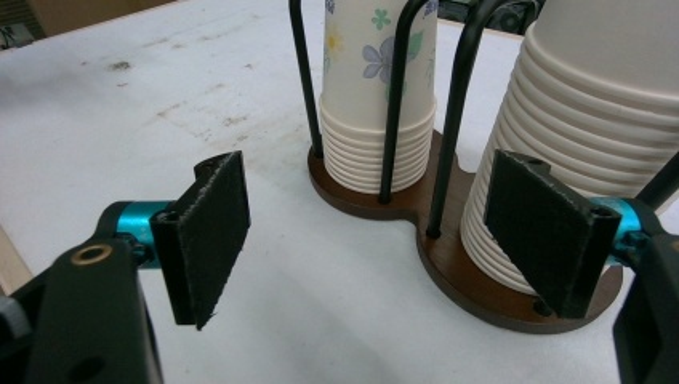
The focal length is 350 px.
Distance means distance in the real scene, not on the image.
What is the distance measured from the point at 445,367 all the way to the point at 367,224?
0.091 m

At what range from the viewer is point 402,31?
14.7 centimetres

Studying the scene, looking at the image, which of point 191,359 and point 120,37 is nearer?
point 191,359

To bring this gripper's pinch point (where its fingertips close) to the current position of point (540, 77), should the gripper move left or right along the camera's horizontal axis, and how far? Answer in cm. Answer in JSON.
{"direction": "right", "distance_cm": 5.9}

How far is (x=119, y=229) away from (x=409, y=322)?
14.0 cm

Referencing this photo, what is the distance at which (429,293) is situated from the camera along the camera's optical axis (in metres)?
0.185

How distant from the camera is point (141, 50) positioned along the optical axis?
44.7 centimetres

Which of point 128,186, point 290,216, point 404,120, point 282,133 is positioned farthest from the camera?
point 282,133

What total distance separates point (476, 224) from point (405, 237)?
4.9 cm

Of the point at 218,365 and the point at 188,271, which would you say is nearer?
the point at 188,271

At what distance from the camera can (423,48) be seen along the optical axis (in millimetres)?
174

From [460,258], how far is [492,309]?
0.099ft

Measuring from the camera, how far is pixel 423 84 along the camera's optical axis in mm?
188

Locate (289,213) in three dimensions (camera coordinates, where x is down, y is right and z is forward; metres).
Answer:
(0.015, -0.033, 0.230)

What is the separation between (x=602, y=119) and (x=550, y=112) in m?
0.016

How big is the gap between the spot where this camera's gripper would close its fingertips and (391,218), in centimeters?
11.2

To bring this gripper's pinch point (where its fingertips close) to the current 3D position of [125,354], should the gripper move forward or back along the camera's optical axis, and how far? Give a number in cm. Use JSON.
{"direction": "back", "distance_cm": 6.5}

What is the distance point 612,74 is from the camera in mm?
101

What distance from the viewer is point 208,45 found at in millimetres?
451

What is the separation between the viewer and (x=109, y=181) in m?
0.261

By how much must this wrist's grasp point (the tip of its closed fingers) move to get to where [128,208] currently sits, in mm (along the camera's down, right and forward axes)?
(-2, -59, -30)

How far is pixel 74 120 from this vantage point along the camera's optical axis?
328mm

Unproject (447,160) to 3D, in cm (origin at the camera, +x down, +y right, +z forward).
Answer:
(-1.4, 5.1, 16.4)

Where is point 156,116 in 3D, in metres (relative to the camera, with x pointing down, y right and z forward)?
(-0.071, -0.173, 0.328)

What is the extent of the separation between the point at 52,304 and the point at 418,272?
0.552 feet

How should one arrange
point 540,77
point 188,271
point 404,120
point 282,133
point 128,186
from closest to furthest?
point 188,271 → point 540,77 → point 404,120 → point 128,186 → point 282,133

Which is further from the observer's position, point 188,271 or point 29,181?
point 29,181
